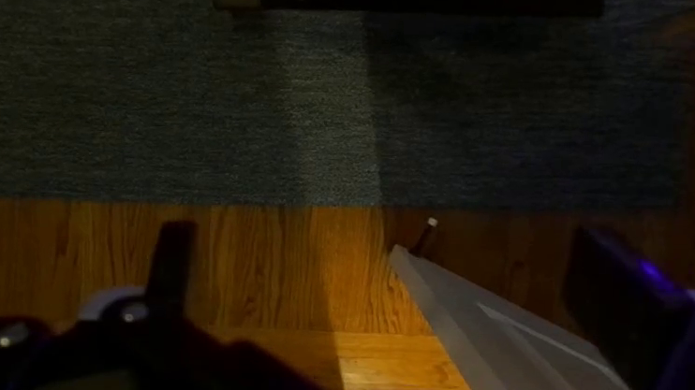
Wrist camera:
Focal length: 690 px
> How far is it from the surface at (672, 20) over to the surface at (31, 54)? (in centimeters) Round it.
123 cm
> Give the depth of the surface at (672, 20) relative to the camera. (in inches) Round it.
55 in
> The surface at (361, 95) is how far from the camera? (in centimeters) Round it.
135 cm
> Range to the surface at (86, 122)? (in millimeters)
1300 mm
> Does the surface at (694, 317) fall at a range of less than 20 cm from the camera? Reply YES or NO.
YES
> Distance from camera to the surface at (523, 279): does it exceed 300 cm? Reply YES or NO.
NO
